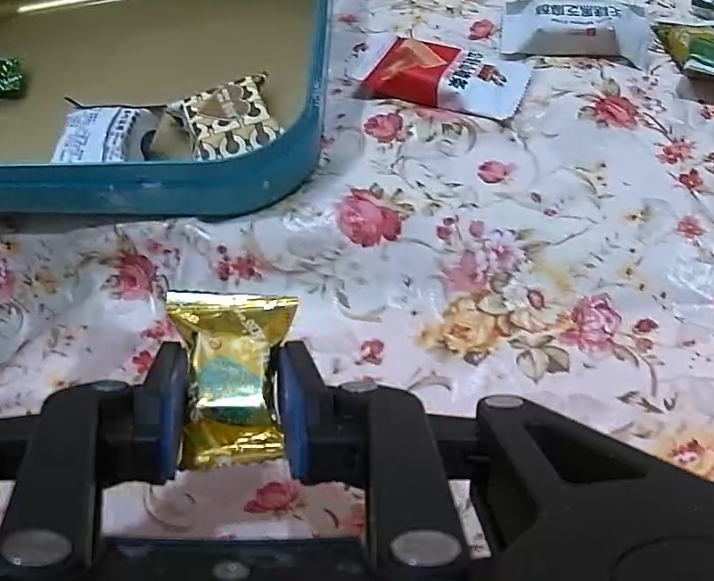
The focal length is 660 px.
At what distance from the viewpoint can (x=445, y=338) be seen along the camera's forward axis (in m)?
0.236

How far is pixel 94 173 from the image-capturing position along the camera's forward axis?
0.247 metres

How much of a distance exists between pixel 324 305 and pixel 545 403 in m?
0.091

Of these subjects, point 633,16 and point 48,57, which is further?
point 48,57

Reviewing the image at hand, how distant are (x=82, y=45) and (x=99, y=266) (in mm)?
174

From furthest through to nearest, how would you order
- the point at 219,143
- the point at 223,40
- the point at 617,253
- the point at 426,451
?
the point at 223,40 > the point at 219,143 > the point at 617,253 > the point at 426,451

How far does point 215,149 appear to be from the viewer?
0.272 meters

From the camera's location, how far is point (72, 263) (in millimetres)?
275

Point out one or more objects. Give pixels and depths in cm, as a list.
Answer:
- red-white packet [442,70]: 29.4 cm
- white bar [576,26]: 30.1 cm
- gold-wrapped candy [230,378]: 13.4 cm

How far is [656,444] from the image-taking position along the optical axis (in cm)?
19.2

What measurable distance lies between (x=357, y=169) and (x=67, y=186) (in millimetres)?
122

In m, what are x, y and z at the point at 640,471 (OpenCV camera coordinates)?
(0.036, 0.023, 0.076)

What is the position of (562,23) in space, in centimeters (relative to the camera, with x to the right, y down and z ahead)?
(10.7, -12.7, 30.2)

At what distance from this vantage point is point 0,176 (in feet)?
0.819

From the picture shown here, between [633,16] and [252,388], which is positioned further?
[633,16]

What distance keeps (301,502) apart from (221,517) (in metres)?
0.026

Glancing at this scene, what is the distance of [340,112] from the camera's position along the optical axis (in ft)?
0.996

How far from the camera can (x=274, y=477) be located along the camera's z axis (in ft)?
0.692
